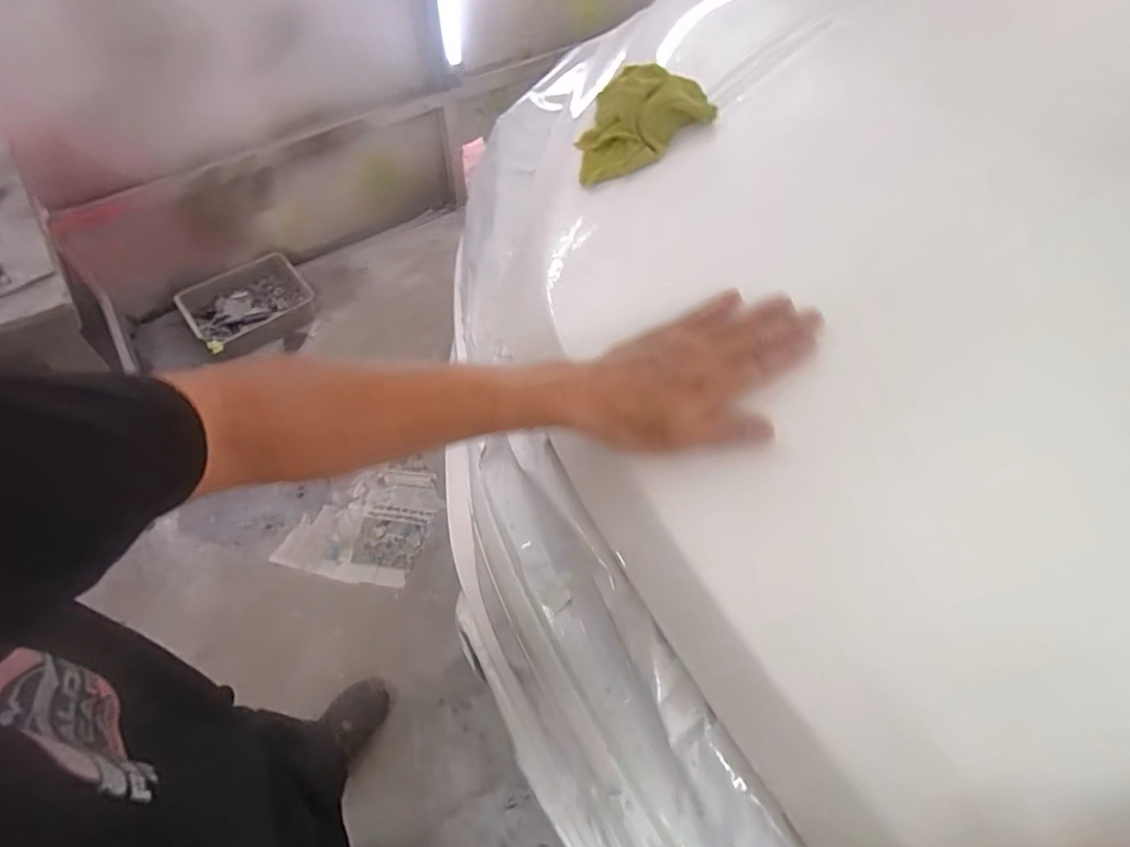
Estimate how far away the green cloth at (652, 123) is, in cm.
56.8
